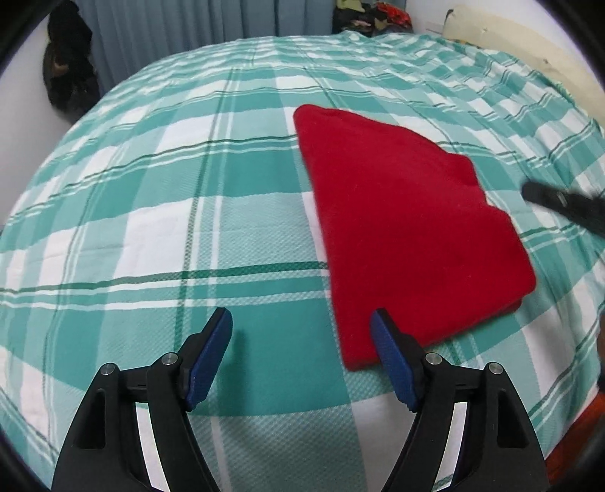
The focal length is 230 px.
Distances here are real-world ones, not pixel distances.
What is the direct line distance between point <357, 66> and point <287, 206>? Use a full sentence. -> The vector from point <357, 66> to point <287, 206> has a length of 60.6 cm.
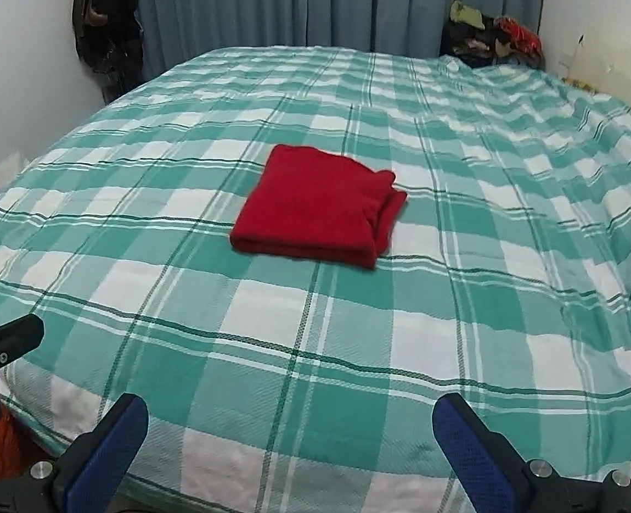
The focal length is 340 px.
What is the direct line distance between point <539, 102> and point <229, 316>? Use a full sentence. -> The vector from point <539, 102> to point <229, 316> has a length of 120.6 cm.
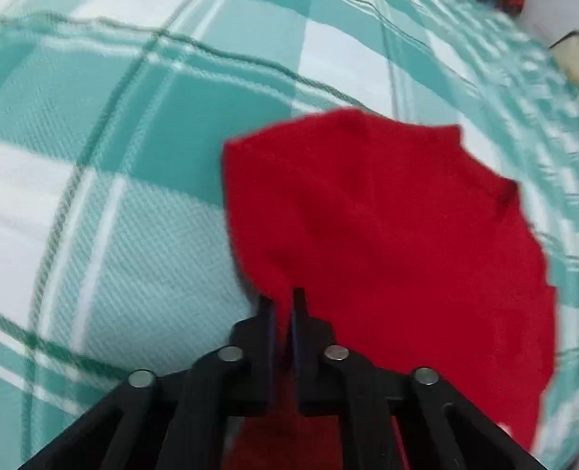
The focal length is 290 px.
What is the direct line distance between point <285, 111> and point <78, 55>? Use a full sentence. -> The vector from point <285, 111> to point <78, 55> has a length of 12.4 cm.
